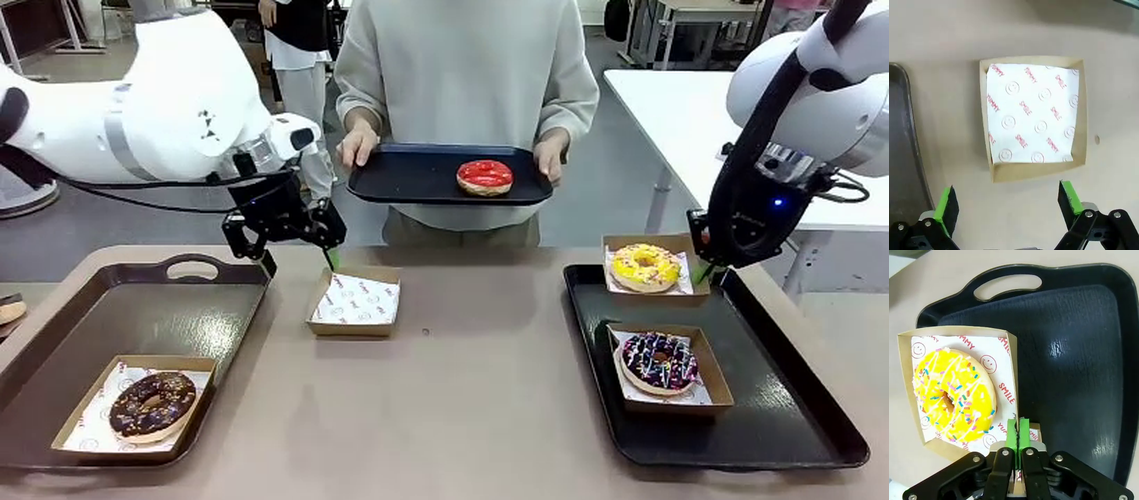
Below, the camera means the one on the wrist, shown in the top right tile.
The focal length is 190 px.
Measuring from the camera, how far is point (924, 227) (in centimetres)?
7.9

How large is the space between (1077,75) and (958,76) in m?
0.15

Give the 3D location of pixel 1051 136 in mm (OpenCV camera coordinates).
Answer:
(52, 15, 258)

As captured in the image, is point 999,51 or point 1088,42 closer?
point 999,51

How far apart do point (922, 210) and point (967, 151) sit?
4.45 inches

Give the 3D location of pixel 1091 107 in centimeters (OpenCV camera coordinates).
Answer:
(12.1, -2.7, 27.6)

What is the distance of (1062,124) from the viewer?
25.8 cm

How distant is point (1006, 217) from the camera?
0.27m

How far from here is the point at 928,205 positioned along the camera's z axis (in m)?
0.23

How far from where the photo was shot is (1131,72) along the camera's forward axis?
28.8 centimetres

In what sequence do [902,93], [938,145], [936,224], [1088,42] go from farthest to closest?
[1088,42], [938,145], [902,93], [936,224]

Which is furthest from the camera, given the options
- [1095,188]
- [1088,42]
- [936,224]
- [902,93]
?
[1095,188]

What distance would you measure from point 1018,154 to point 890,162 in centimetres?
17.6

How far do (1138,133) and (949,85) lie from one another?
0.34m

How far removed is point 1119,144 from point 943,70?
308mm

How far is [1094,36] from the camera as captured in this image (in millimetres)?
260

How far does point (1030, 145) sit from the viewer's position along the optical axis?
25.4 cm

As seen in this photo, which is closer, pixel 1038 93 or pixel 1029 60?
pixel 1029 60

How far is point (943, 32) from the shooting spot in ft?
0.68

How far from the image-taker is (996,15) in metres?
0.22

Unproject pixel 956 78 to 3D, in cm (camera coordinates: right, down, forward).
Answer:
(-7.2, -5.8, 22.2)

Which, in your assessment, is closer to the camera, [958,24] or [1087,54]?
[958,24]

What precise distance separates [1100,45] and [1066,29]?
6.5 cm
